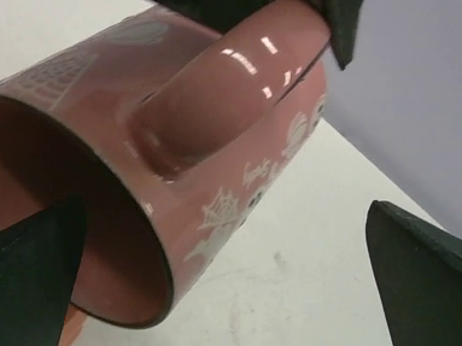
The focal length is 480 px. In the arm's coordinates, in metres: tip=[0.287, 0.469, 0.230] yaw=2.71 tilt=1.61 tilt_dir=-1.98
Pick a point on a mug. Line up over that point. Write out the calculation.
Mug: pixel (153, 152)
Going straight down, the gripper lands at: (225, 210)
Error right in the image ≈ -0.035 m
Error up in the image ≈ -0.013 m (measured parallel to the ground, though from here the point appears above the landing spot)
Image right, in the arm's axes = (cos(yaw), sin(yaw)) = (cos(2.71), sin(2.71)) = (-0.908, 0.418)
Image up, in the arm's axes = (-sin(yaw), cos(yaw)) = (-0.418, -0.908)
Move = error right × image right + error up × image up = -0.035 × (-0.908, 0.418) + (-0.013) × (-0.418, -0.908) = (0.037, -0.003) m
New position = tip + move = (0.287, 0.469) + (0.037, -0.003) = (0.324, 0.466) m
Distance to move = √(0.037² + (-0.003)²) = 0.037 m
Already lined up (within 0.02 m)? 0.037 ≥ 0.02, so no
